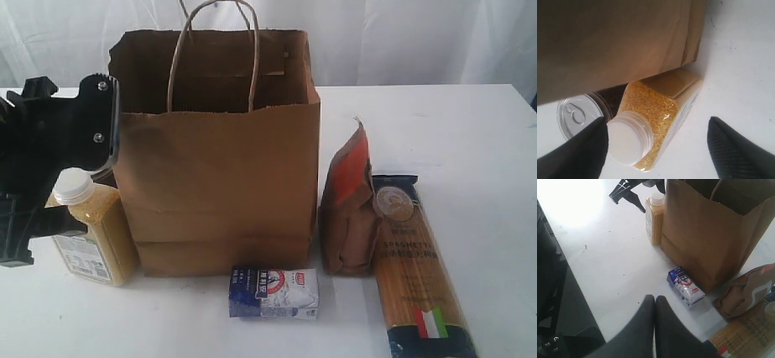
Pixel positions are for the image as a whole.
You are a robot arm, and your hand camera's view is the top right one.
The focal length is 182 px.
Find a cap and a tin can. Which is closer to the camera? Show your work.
Cap: at (626, 140), depth ≈ 14.2 cm
Tin can: at (576, 113), depth ≈ 21.9 cm
Depths: 14.2 < 21.9
Closer to the camera: cap
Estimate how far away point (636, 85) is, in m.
0.165
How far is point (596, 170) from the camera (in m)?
0.101
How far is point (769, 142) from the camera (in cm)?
24.3
